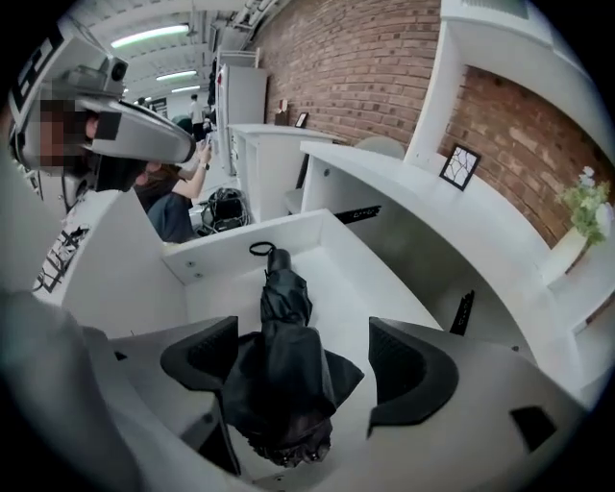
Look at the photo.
How much distance lies between the folded black umbrella at pixel (280,356) and the spot at (250,202), point to point? Answer in metres. Answer: approx. 1.196m
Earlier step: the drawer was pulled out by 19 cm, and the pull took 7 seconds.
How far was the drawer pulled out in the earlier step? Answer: The drawer was pulled out by 19 cm.
0.4m — is the spot at (389,299) closer than that to the camera? Answer: yes
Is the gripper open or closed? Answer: The gripper is open, with a wide gap between its two jaws.
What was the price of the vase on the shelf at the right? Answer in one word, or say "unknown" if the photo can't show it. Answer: Unknown
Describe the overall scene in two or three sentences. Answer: A gripper with dark pads reaches over an open white drawer that holds a folded black umbrella. White furniture with a framed picture and a vase of flowers stands along a red brick wall on the right. In the background on the left, people and robotic equipment can be seen under bright ceiling lights.
